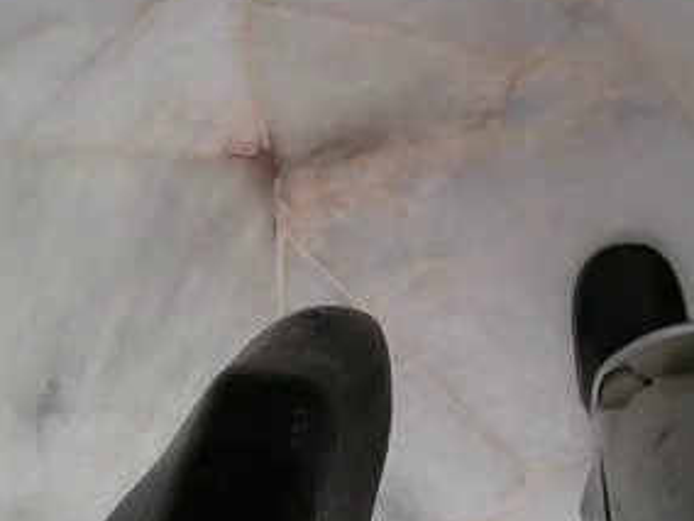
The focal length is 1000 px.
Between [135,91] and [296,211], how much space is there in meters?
0.135

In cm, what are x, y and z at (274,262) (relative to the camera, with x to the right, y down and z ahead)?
(-4.6, 0.1, 67.8)

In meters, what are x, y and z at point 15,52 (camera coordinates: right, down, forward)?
(-0.219, -0.140, 0.709)

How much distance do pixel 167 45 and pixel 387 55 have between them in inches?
5.82

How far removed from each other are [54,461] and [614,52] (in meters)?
0.472

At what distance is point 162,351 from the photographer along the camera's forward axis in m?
0.701

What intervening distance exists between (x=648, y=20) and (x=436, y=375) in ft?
0.883

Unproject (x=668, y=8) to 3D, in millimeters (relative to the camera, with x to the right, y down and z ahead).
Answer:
(206, -163, 620)

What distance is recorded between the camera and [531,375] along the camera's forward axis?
64.5cm

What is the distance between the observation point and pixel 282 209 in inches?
26.57

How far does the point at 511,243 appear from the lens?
642 millimetres

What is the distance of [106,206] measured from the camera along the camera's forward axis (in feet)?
2.305

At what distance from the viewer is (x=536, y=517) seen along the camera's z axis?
25.60 inches

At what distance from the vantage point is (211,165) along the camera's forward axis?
2.242ft

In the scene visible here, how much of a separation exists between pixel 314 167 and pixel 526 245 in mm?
149

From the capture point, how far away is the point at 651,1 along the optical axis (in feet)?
2.043

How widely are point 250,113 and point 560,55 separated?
0.680 ft

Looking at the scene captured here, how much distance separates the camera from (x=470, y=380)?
654 millimetres
